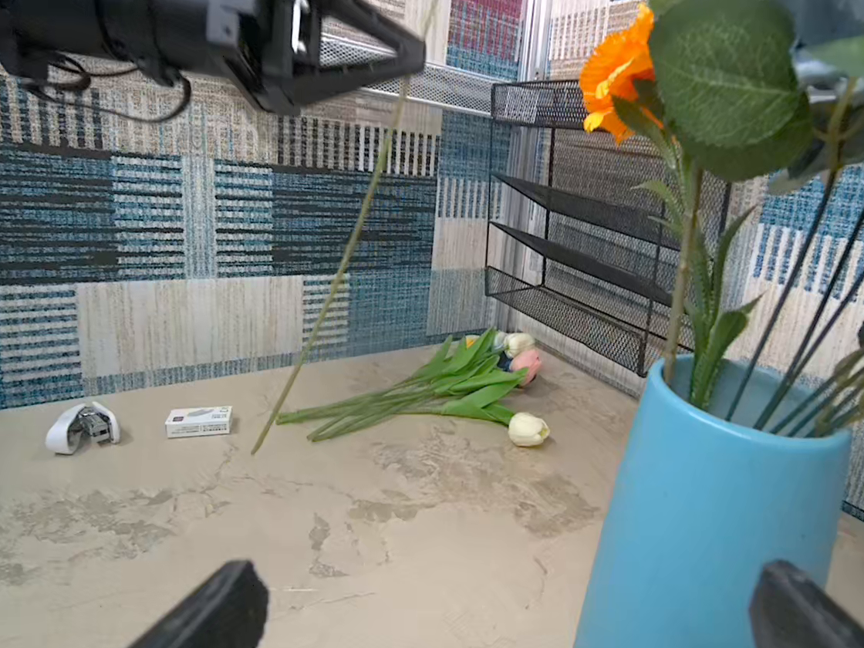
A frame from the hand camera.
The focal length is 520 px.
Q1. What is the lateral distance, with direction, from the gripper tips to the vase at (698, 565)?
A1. 6.7 centimeters to the right.

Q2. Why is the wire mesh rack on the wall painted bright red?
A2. The mesh rack isn't red; it's black.

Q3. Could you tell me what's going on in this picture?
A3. A robot gripper holds a long green stem over a marbled tabletop, with artificial-looking flowers lying nearby, a container of flowers at the right, and patterned walls behind.

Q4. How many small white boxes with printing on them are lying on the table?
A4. There is one.

